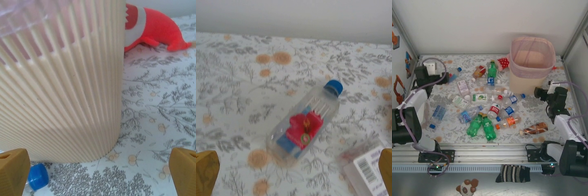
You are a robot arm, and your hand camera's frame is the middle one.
Can you tell how far the blue-capped bottle near (x=303, y=130) is from the camera in inches? Format: JSON
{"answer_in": 8.1}

how much to nudge the hand left or right for the blue-capped bottle near (x=303, y=130)
I need it in inches. Format: JSON Use signs: + is right.
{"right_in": 0.3}

